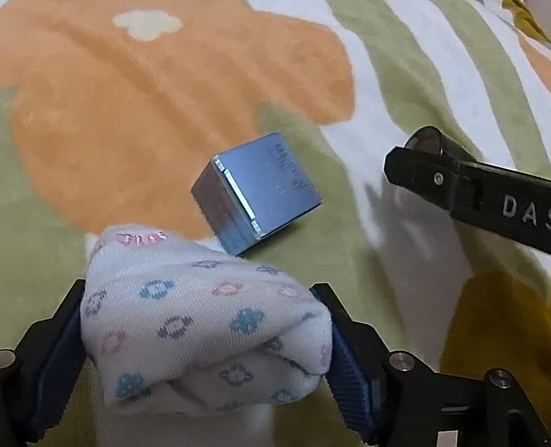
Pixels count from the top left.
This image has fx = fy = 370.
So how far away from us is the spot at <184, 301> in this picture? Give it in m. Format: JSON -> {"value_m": 0.085}
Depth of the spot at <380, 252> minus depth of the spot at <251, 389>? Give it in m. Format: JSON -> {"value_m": 0.090}
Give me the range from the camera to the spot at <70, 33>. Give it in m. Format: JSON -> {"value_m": 0.180}
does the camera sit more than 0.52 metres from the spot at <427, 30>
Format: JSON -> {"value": false}
